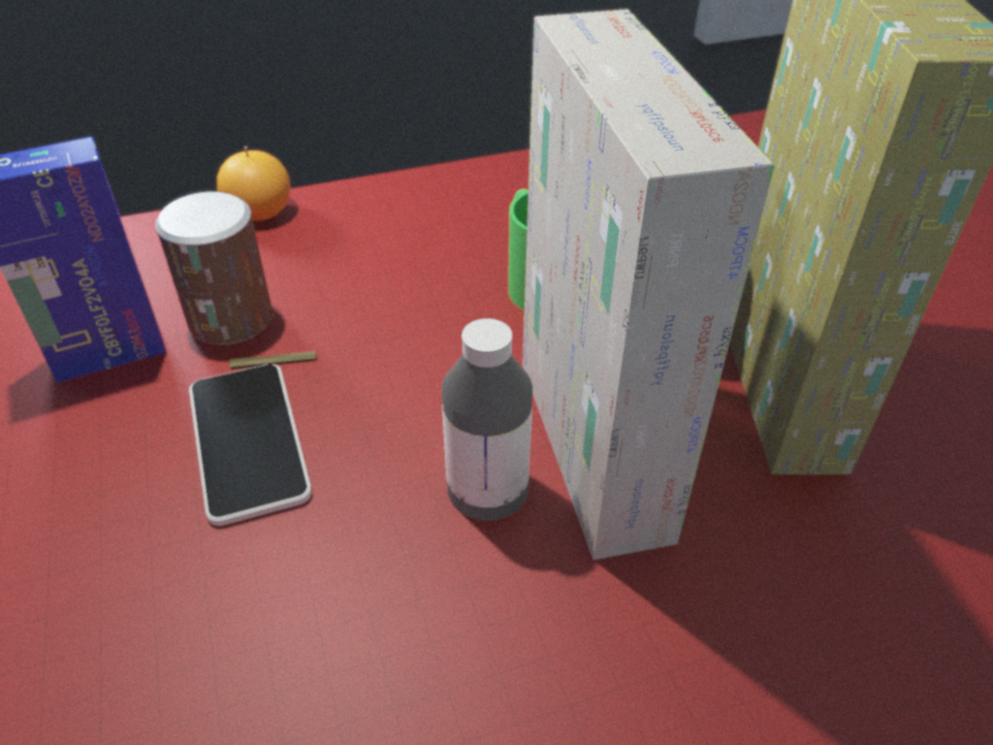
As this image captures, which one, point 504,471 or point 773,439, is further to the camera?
point 773,439

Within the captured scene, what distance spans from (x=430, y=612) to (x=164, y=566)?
0.596 ft

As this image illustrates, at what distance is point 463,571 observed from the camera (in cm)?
54.7

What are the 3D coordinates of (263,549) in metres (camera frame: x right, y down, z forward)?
(-0.158, 0.120, 0.560)

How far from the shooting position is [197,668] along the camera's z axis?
1.630 feet

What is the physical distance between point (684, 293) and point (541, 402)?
247mm

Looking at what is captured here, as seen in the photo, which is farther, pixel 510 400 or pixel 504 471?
pixel 504 471

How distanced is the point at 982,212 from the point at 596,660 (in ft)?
2.229

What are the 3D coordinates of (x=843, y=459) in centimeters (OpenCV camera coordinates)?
(25.0, 6.3, 59.8)

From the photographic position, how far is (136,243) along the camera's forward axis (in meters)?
0.826

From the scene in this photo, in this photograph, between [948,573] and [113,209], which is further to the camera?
[113,209]

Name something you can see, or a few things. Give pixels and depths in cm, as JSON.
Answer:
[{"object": "phone", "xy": [247, 444], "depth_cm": 61.8}, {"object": "bottle", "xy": [487, 425], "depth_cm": 51.3}]

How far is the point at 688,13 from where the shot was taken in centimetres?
336.8

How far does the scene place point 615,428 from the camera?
46.7 cm

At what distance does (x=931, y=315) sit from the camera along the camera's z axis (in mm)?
747

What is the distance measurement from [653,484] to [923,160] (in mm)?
234

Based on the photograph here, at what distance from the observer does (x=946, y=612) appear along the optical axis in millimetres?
527

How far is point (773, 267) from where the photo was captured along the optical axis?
0.606 meters
